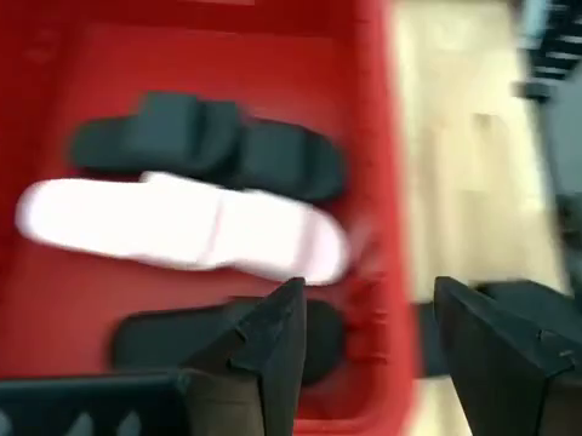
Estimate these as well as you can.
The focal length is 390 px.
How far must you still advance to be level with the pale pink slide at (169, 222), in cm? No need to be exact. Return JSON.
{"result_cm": 30}
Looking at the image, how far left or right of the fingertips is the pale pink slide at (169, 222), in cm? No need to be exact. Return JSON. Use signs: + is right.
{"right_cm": -19}
